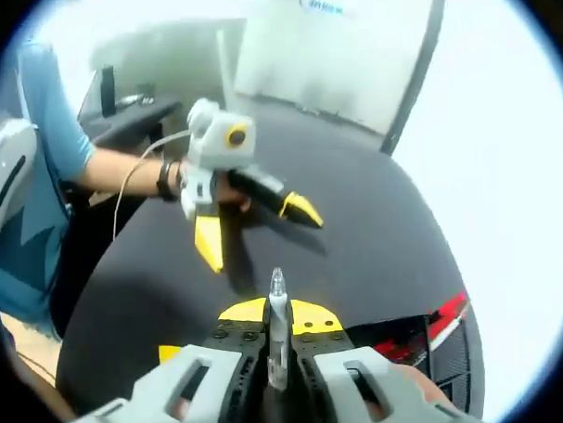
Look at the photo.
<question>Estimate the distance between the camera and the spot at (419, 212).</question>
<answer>46.2 cm.</answer>
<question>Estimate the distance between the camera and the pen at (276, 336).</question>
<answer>10.4 cm.</answer>
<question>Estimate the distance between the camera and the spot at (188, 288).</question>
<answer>19.6 cm.</answer>
